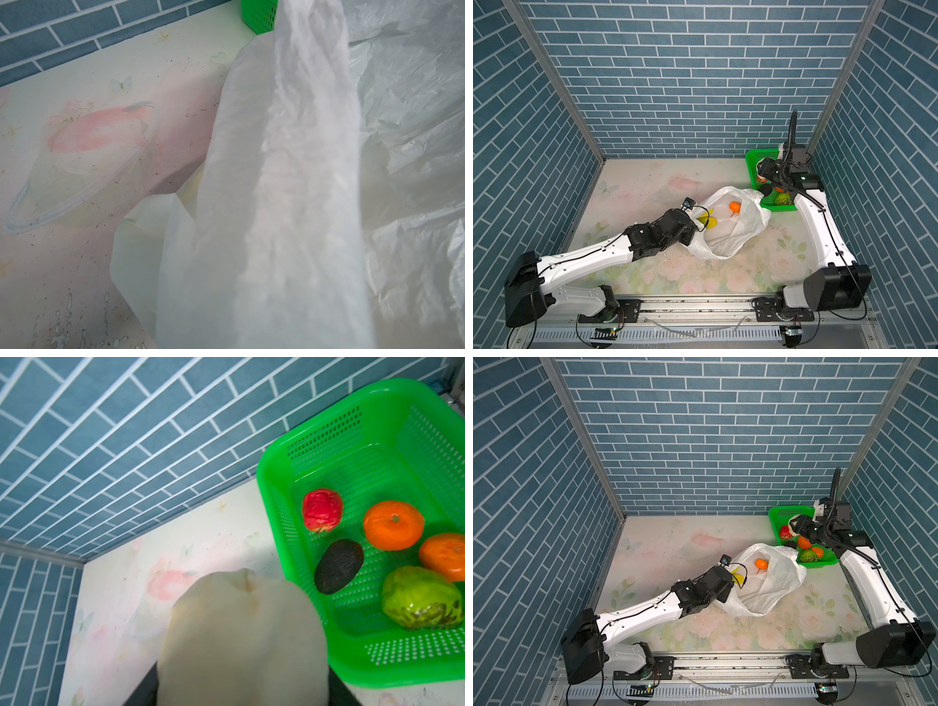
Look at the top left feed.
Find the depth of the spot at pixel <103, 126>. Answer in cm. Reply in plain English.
About 33.8 centimetres from the camera.
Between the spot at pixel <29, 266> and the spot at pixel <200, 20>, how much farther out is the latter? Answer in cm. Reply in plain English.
Just about 21.7 centimetres.
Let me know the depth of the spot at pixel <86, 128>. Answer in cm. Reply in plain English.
The depth is 33.6 centimetres.
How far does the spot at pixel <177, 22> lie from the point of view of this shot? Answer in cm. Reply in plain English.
Close to 46.0 centimetres.
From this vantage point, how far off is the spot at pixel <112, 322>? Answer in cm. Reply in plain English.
About 22.0 centimetres.
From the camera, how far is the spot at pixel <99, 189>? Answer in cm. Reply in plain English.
The depth is 28.9 centimetres.
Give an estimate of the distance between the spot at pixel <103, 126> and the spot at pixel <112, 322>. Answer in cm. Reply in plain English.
I get 28.0 centimetres.
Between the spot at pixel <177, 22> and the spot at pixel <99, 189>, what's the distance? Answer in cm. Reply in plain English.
Roughly 38.8 centimetres in a straight line.
